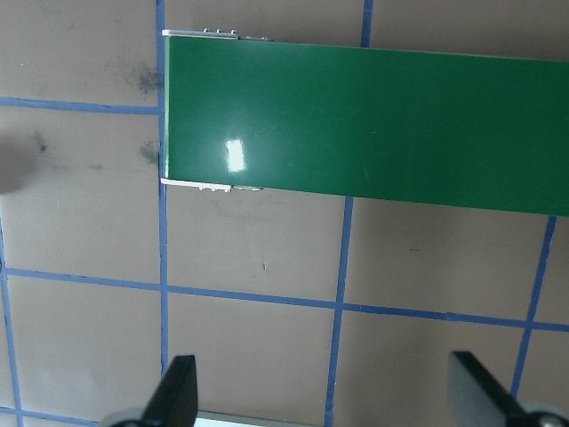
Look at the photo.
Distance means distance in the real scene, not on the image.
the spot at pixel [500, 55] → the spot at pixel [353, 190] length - 0.23 m
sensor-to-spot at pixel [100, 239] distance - 0.56 m
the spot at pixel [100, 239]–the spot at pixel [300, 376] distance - 0.34 m
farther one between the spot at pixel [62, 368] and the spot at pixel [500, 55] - the spot at pixel [62, 368]
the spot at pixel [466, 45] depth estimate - 0.46 m
